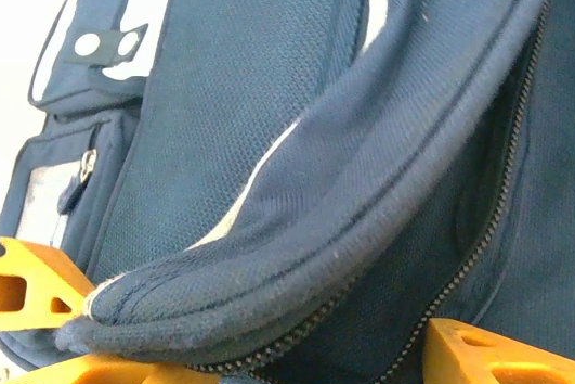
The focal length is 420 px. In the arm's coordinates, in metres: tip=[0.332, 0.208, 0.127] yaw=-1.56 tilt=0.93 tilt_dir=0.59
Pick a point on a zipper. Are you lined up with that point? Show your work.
Zipper: pixel (248, 365)
Where the gripper would land, going straight down: (328, 348)
Error right in the image: about 0.006 m, after correcting for the viewing angle (in raw pixels, the point is left of the landing spot)
Error up in the image: about 0.000 m
Image right, in the arm's axes = (cos(yaw), sin(yaw)) = (cos(-1.56), sin(-1.56)) = (0.011, -1.000)
Image up, in the arm's axes = (-sin(yaw), cos(yaw)) = (1.000, 0.011)
Move = error right * image right + error up * image up = 0.006 * (0.011, -1.000) + 0.000 * (1.000, 0.011) = (0.000, -0.006) m
Target = tip + move = (0.332, 0.208) + (0.000, -0.006) = (0.332, 0.202) m
Distance to move = sqrt(0.000^2 + (-0.006)^2) = 0.006 m
Lined up (within 0.02 m)? 0.006 < 0.02, so yes
